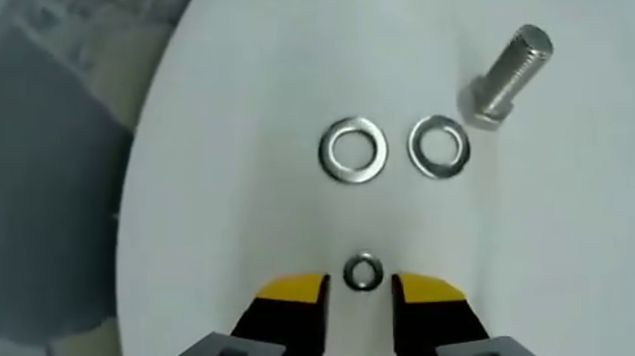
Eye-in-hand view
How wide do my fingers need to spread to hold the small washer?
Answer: 0.019 m.
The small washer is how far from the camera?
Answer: 0.123 m.
